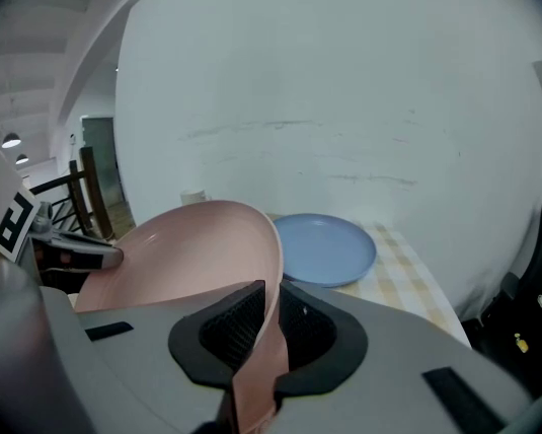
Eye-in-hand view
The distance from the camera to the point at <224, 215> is 0.195 m.
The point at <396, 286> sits 0.215 m from the camera.
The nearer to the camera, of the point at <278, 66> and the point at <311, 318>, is the point at <311, 318>.
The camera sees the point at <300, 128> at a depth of 0.388 m.
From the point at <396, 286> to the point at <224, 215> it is 0.310 m.
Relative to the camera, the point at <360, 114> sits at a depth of 0.327 m.
